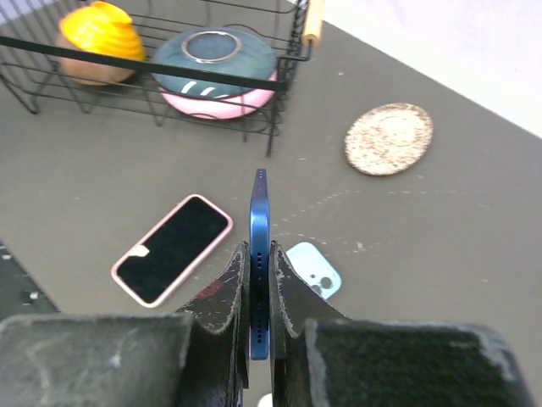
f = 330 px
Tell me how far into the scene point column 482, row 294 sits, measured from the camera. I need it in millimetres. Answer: 431mm
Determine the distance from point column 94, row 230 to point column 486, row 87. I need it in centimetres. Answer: 69.1cm
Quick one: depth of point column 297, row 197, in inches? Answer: 19.1in
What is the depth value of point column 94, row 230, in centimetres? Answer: 43.8cm
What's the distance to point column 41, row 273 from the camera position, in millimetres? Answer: 406mm
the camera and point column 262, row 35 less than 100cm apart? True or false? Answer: True
